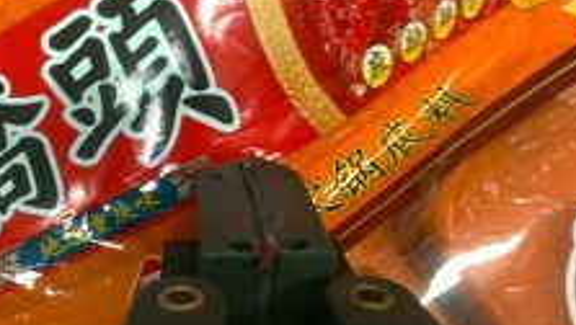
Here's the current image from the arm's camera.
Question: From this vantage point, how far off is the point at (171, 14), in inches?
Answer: 4.0 in or so.

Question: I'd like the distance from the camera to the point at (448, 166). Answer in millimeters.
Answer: Roughly 113 mm from the viewpoint.

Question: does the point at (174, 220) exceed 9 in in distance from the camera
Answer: no

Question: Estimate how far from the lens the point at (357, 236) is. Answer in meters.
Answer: Its depth is about 0.103 m.

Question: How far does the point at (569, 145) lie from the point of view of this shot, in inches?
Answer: Roughly 4.8 in.

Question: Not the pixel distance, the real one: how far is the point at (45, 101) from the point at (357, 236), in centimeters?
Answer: ~6.2 cm

